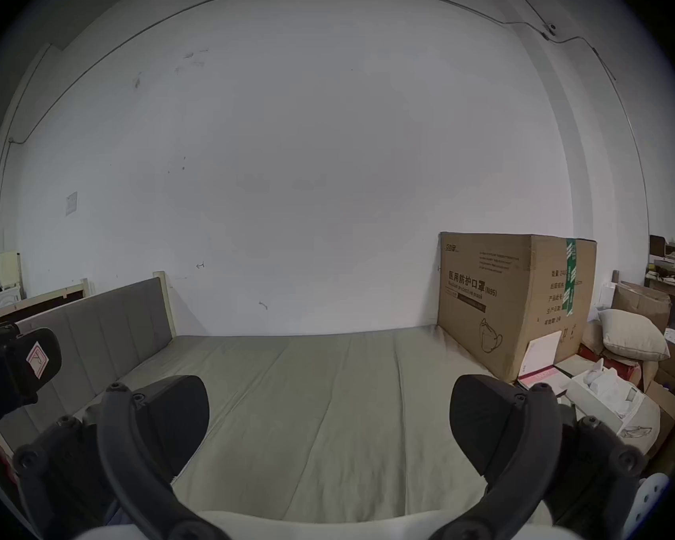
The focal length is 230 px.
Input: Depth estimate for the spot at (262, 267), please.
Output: 1066 millimeters.
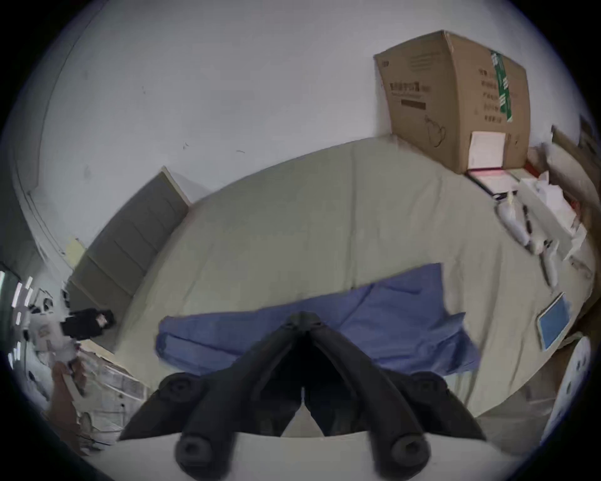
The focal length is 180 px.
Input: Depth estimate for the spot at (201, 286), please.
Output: 472 millimeters.
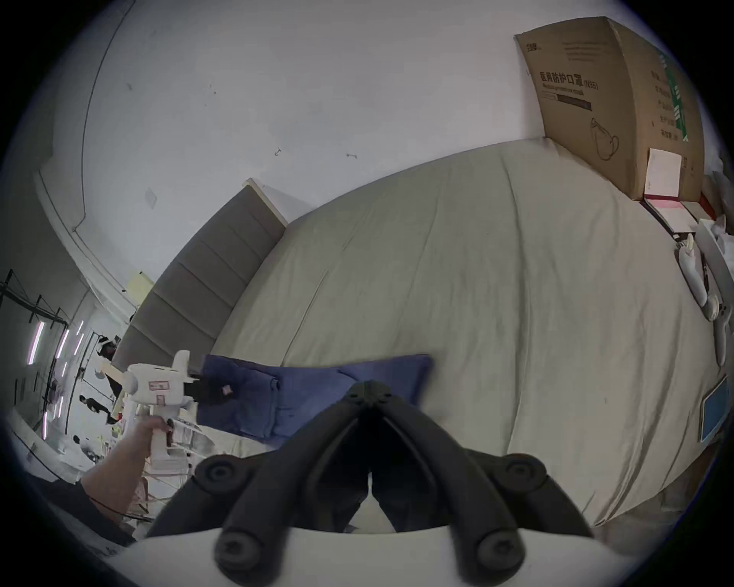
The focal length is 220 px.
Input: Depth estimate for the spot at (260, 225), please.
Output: 1080 millimeters.
